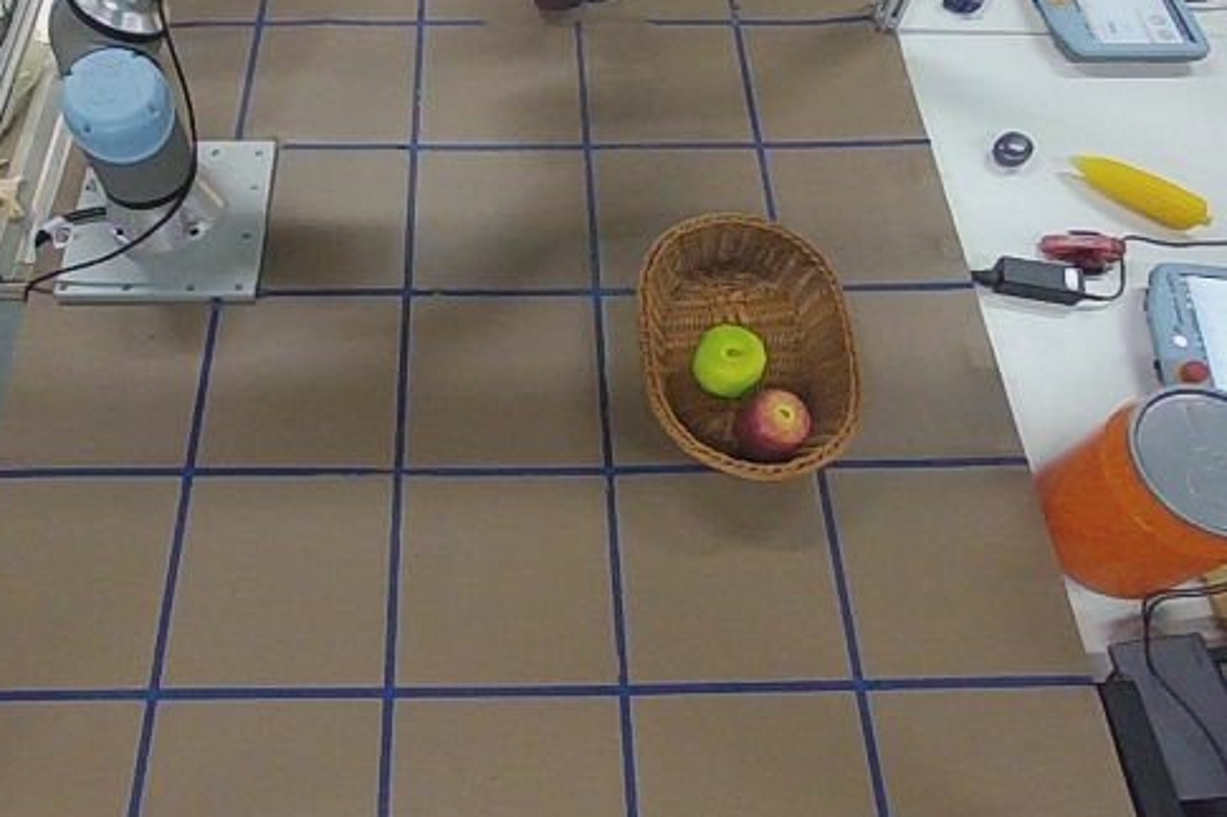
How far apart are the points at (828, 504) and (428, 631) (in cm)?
46.0
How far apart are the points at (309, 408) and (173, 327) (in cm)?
21.0
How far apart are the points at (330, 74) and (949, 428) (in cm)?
95.5
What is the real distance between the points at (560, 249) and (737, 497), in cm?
38.8
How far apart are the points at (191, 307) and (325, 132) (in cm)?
31.9
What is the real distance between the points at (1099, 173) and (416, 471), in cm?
105.8
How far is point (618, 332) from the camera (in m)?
1.148
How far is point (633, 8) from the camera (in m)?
1.433
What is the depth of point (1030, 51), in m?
1.486
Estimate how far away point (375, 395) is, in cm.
111.2
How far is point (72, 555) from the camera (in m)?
1.015
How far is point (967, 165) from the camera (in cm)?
137.2
